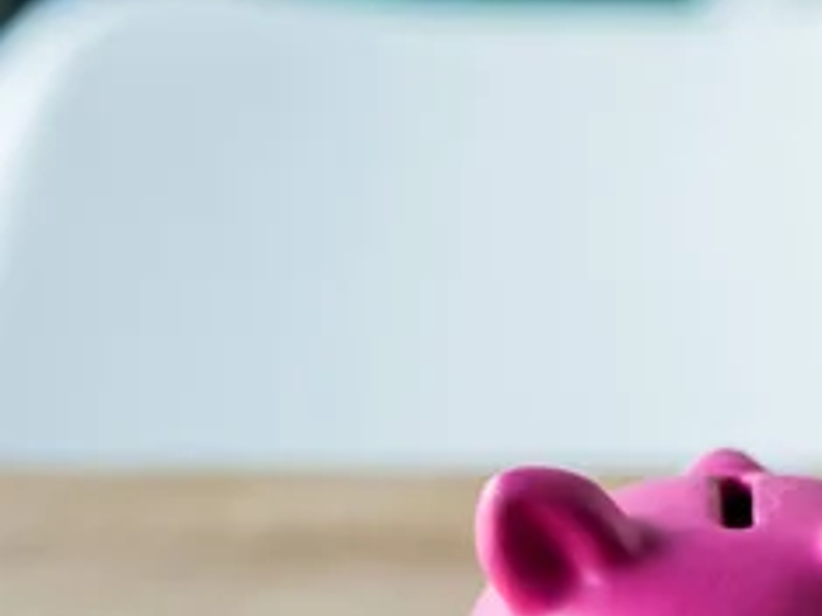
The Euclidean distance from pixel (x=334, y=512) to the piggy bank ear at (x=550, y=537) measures 35.2 cm.
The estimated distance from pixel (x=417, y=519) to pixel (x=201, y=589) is 6.9 cm.
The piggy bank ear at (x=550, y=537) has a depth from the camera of 73.5 cm.
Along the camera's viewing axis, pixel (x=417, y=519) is 107.4 cm out.
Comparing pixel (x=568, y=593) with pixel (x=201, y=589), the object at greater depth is pixel (x=201, y=589).
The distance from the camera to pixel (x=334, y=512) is 108.3 cm.
